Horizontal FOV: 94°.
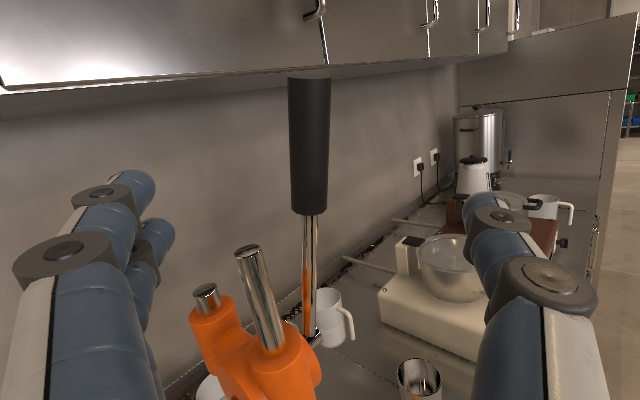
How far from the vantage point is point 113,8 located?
318 millimetres

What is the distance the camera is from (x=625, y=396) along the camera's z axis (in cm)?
133.3

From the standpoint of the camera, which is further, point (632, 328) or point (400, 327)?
point (632, 328)

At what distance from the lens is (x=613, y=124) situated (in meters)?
1.402

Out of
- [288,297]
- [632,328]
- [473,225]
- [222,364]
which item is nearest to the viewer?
[473,225]

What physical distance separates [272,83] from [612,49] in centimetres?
159.9

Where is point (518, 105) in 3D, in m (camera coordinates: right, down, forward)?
(1.089, -0.518, 1.624)

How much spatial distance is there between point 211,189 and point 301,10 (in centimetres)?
44.2

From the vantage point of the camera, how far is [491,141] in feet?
4.862

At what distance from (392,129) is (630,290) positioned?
6.497 feet

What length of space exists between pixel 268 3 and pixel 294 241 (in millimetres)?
659

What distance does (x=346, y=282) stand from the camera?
1023 mm

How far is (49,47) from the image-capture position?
0.938ft

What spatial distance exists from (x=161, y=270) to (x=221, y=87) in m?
0.421

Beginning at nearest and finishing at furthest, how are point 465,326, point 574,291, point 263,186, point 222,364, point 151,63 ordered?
1. point 574,291
2. point 222,364
3. point 151,63
4. point 465,326
5. point 263,186

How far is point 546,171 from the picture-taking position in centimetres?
164.3

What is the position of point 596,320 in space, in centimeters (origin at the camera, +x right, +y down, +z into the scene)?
(161.7, 70.5, 173.2)

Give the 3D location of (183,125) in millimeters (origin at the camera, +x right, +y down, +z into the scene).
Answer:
(-308, -168, 668)

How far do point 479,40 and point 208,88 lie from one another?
43.14 inches

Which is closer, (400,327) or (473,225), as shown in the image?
(473,225)

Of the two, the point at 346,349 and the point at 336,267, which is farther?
the point at 336,267

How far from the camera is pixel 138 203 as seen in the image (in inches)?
4.12

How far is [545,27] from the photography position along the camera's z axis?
3.317m
